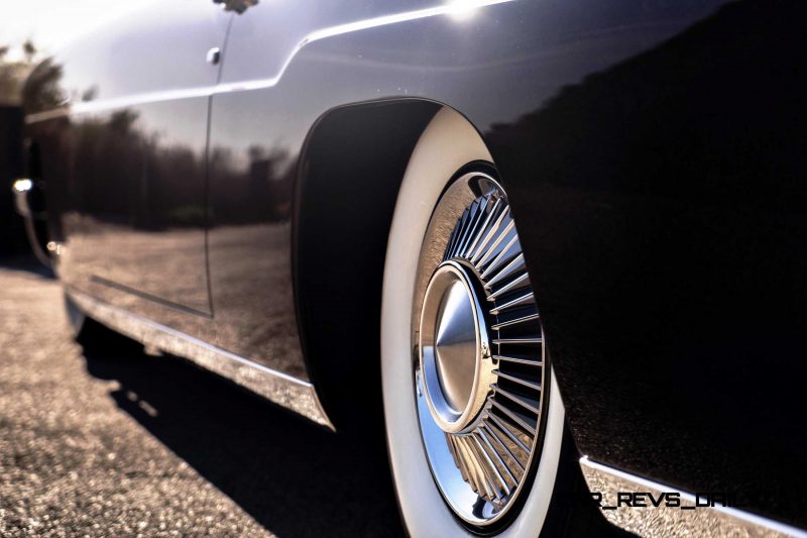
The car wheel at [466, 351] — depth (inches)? It's about 62.9 inches away.
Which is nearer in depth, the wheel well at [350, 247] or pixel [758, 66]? It's pixel [758, 66].
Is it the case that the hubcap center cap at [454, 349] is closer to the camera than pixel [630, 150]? no
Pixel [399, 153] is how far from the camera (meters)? The depth is 1.726 meters.
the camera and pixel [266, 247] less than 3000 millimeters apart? yes
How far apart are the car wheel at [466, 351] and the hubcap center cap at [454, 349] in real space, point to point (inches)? Close to 1.0 inches.
